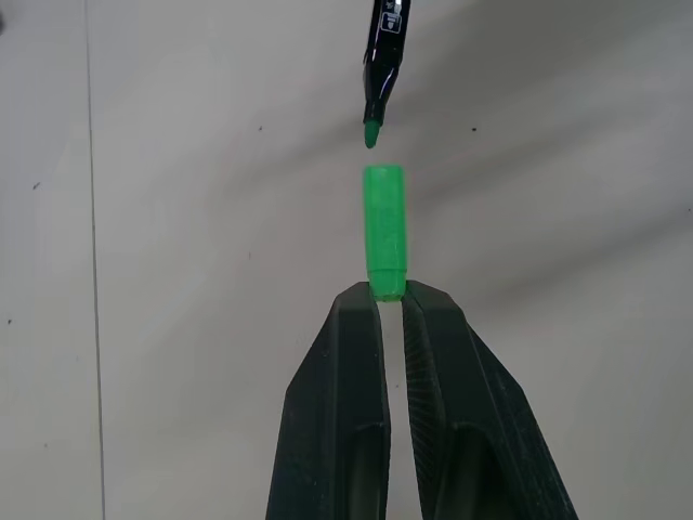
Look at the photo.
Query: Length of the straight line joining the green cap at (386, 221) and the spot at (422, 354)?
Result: 3.5 centimetres
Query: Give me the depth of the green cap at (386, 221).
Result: 9.6 centimetres
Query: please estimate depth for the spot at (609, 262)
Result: 15.3 centimetres
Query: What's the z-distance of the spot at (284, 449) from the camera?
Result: 6.0 centimetres
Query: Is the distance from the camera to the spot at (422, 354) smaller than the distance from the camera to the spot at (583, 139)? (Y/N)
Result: Y
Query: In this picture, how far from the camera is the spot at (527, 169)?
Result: 17.2 centimetres
